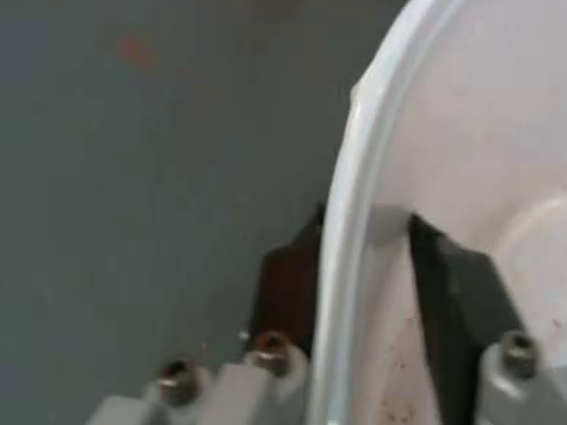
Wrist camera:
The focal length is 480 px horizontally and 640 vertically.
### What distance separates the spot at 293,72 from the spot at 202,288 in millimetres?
Approximately 86 mm

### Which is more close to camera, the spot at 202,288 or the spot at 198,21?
The spot at 202,288

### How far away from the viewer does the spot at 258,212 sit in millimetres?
Approximately 195 mm

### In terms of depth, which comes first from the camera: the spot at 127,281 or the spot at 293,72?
The spot at 127,281

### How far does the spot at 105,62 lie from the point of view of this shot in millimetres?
Approximately 215 mm

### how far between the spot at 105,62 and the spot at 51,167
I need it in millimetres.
Approximately 42 mm

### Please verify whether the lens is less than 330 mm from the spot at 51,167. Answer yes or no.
Yes

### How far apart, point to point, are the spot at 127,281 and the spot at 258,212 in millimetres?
Approximately 53 mm

